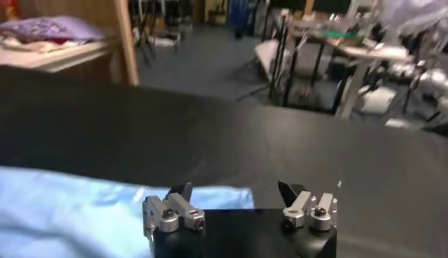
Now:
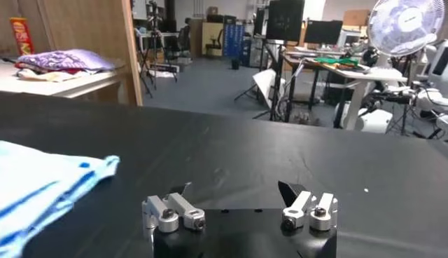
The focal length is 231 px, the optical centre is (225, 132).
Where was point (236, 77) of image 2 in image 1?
[239, 47]
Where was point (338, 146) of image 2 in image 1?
[322, 135]
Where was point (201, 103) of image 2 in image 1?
[201, 74]
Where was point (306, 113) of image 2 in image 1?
[307, 89]
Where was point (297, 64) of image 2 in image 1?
[300, 37]
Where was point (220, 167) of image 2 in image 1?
[197, 155]
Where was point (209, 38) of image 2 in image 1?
[213, 3]
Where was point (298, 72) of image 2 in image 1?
[300, 46]
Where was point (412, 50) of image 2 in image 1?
[423, 26]
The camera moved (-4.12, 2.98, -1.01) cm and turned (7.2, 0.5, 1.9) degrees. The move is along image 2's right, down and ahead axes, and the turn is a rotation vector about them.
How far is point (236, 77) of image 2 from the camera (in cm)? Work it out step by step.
In image 1: (239, 47)
Lens distortion: small
With the camera's turn undone = (239, 47) rotated by (-7.2, -0.5, -1.9) degrees = (234, 78)
Shift in x = 234 - 236 = -2 px, too small to triangulate
Depth by eye ≈ 481.0 cm
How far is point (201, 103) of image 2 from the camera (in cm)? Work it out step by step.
In image 1: (201, 74)
Lens distortion: small
With the camera's turn undone = (201, 74) rotated by (-7.2, -0.5, -1.9) degrees = (198, 105)
Shift in x = 198 - 201 = -3 px, too small to triangulate
Depth by eye ≈ 326.7 cm
